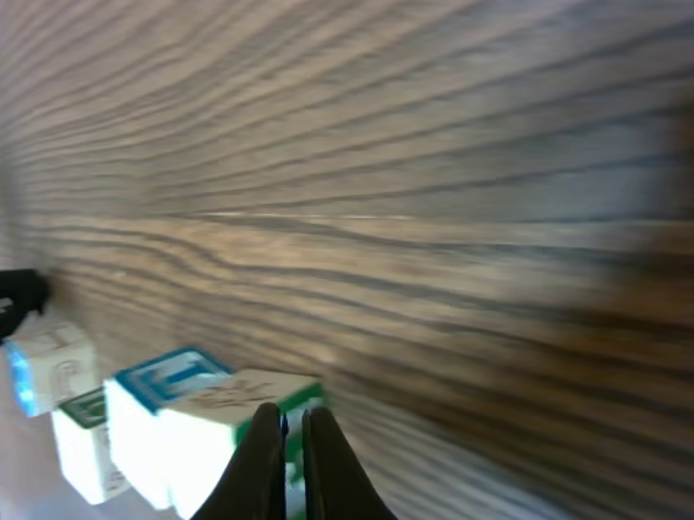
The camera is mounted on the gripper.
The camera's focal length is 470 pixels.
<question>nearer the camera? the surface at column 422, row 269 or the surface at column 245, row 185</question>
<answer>surface at column 422, row 269</answer>
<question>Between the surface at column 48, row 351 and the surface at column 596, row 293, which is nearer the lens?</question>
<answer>surface at column 596, row 293</answer>
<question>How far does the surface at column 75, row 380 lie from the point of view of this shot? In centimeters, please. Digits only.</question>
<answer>20.9</answer>
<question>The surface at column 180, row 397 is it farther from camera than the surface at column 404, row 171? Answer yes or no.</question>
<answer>yes</answer>
